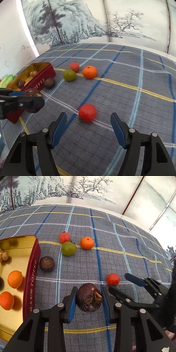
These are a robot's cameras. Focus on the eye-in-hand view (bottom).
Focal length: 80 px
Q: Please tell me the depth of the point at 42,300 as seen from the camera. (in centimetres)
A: 14.1 centimetres.
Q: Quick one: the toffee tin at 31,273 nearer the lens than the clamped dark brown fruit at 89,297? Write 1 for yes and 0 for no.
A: 0
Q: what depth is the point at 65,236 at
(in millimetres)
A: 214 millimetres.
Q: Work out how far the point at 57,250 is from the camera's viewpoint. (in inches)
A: 8.4 inches.
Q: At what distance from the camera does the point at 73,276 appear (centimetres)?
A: 18.6 centimetres.
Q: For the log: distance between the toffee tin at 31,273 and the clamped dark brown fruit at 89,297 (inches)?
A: 4.8 inches.
